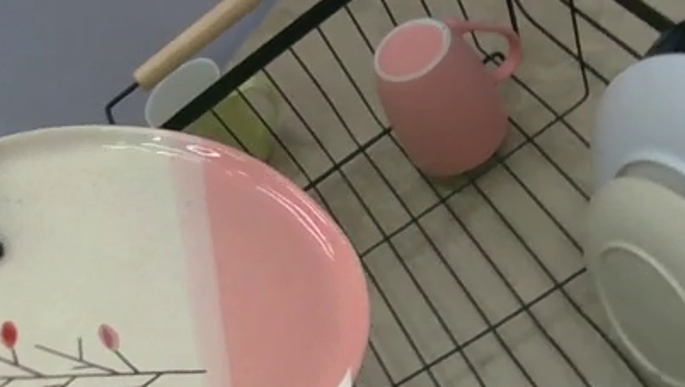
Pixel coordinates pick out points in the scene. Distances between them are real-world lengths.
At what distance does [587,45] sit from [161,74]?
1.149 feet

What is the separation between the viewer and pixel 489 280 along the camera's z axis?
565 millimetres

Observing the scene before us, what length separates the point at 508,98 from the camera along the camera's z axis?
658 mm

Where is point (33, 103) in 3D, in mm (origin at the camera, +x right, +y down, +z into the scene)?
(-326, -96, 757)

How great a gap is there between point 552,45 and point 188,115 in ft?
1.033

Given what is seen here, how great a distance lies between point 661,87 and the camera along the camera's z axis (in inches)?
15.26

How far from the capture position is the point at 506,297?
1.811ft

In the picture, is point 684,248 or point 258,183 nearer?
point 258,183

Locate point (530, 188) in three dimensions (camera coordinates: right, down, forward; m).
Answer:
(0.141, -0.002, 0.596)

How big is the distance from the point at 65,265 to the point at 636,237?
0.277 metres

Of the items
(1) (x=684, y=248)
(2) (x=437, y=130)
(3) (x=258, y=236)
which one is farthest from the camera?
(2) (x=437, y=130)

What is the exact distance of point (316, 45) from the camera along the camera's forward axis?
0.818m

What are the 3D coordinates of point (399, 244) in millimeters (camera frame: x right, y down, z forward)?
(44, 43, 619)

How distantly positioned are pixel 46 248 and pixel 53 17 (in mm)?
525

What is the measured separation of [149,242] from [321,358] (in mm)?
93

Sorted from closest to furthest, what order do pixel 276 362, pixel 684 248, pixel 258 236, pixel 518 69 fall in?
1. pixel 276 362
2. pixel 258 236
3. pixel 684 248
4. pixel 518 69

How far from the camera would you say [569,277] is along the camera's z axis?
21.25 inches

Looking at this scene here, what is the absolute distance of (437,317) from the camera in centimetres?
56.7

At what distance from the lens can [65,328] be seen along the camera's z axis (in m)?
0.261

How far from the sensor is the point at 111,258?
292 millimetres

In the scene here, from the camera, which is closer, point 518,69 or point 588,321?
point 588,321

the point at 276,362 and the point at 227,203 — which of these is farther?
the point at 227,203

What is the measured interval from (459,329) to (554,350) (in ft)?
0.229
